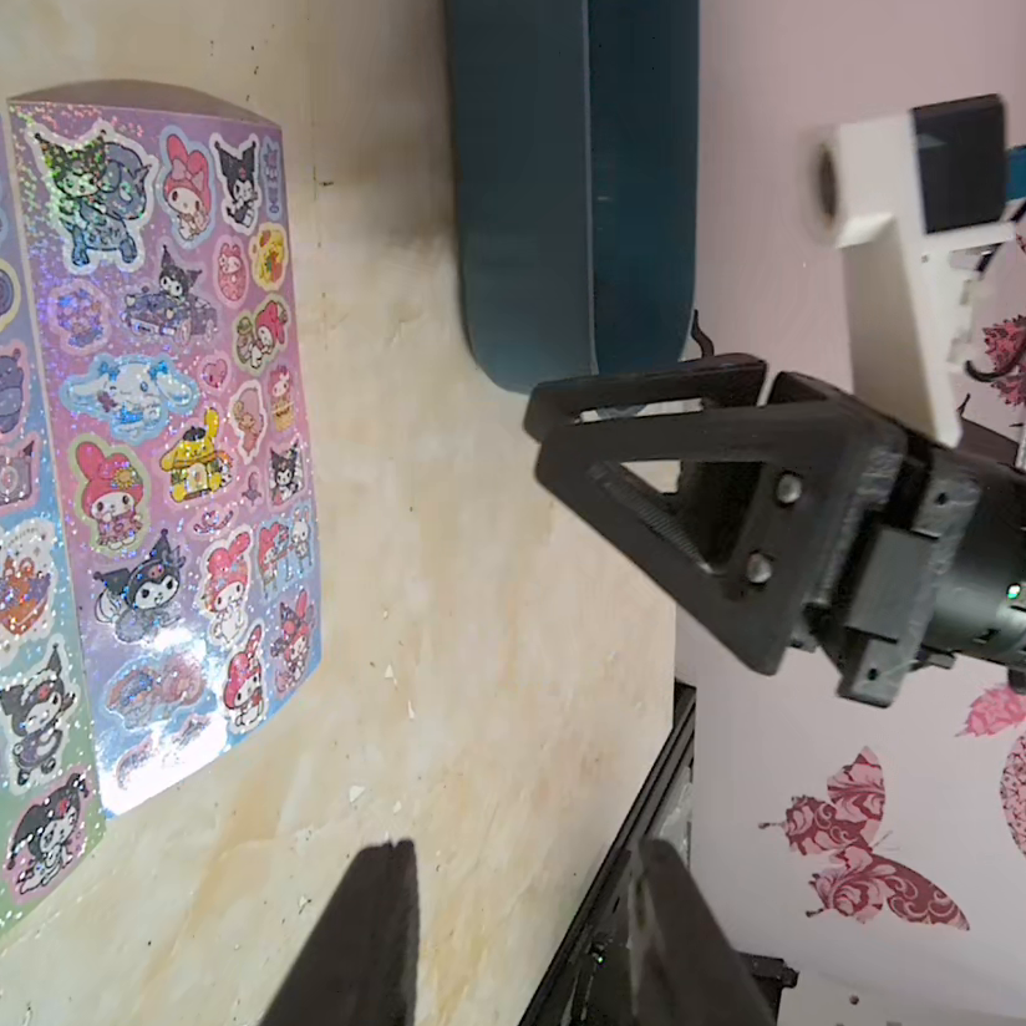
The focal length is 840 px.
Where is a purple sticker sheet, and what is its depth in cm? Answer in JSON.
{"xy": [153, 194], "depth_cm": 20.7}
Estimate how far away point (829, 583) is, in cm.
20.7
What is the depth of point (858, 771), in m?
0.796
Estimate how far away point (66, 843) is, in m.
0.206
